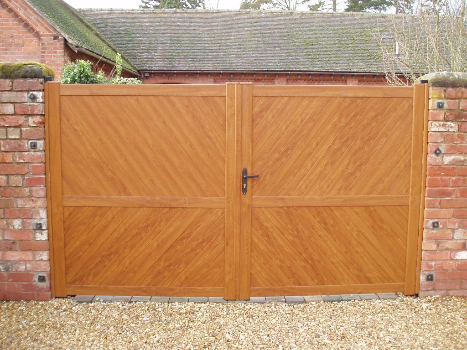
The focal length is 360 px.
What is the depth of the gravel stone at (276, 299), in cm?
372.9
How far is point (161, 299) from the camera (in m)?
3.719
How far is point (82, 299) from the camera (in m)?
3.730
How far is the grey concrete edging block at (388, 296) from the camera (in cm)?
380.9
